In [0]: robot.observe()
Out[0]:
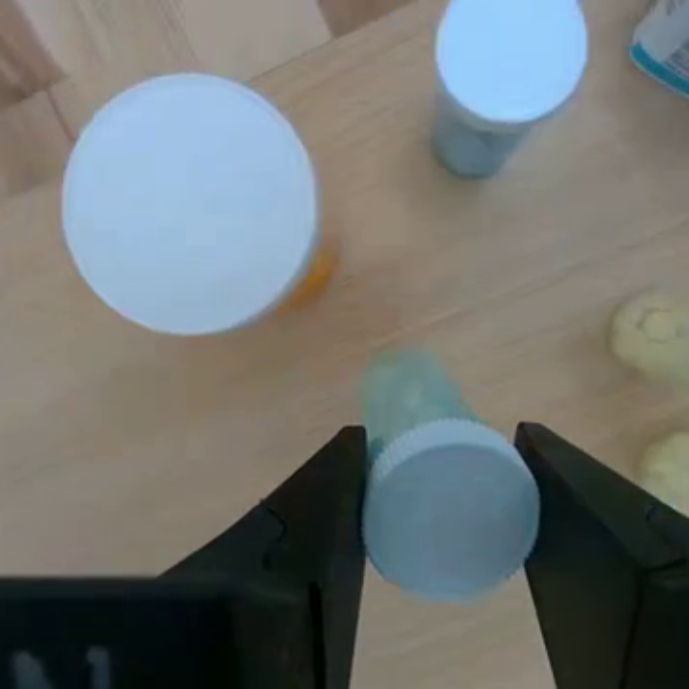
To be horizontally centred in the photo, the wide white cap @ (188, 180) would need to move right.
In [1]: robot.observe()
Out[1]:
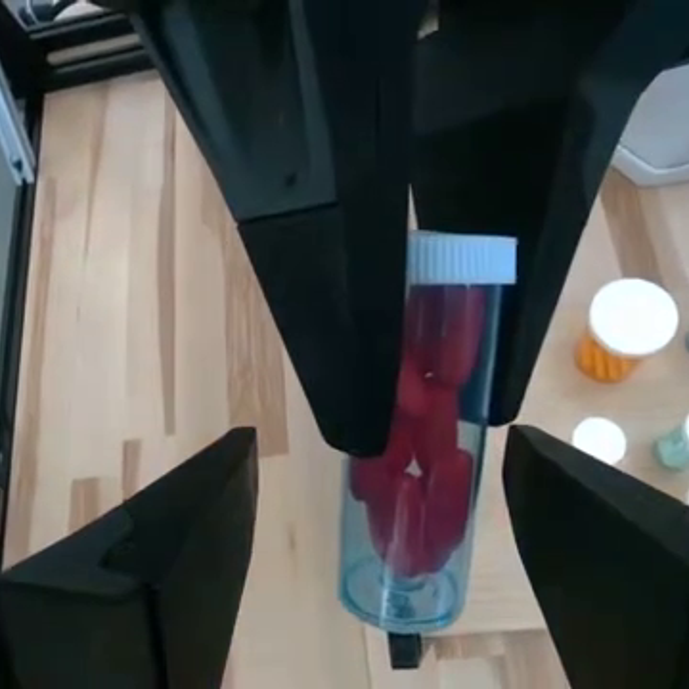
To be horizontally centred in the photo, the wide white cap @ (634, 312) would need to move left.
